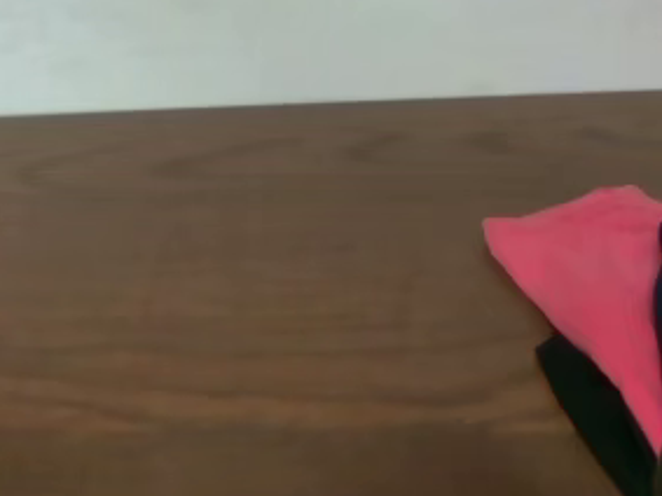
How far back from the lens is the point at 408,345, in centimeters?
36.6 centimeters

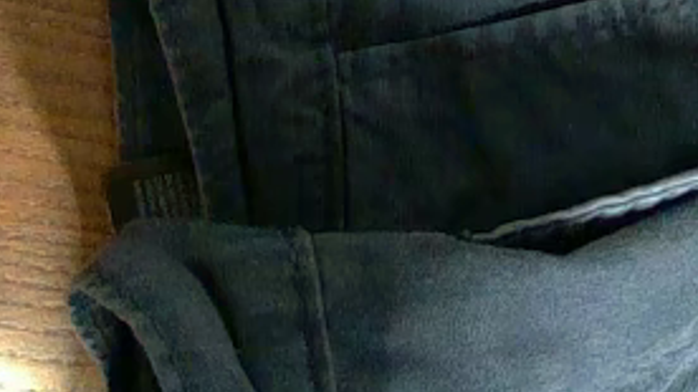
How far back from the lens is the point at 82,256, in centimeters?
15.0 centimeters

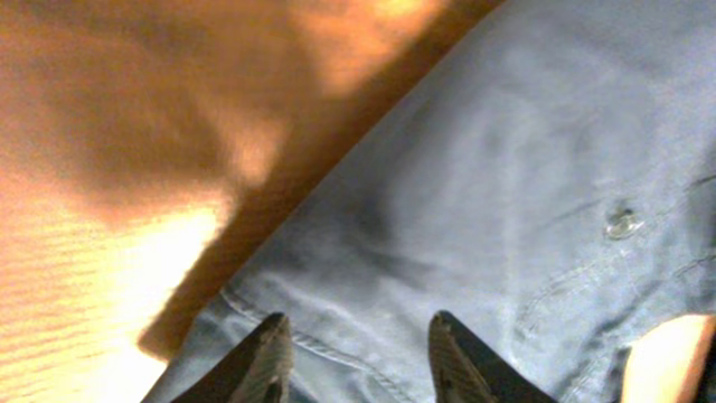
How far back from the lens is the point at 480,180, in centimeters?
18.4 centimeters

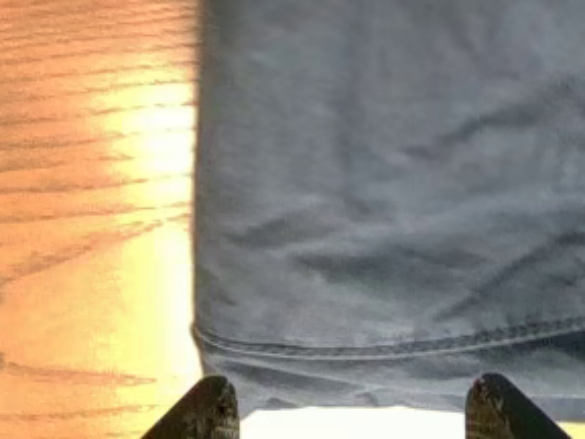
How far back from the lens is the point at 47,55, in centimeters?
19.2 centimeters

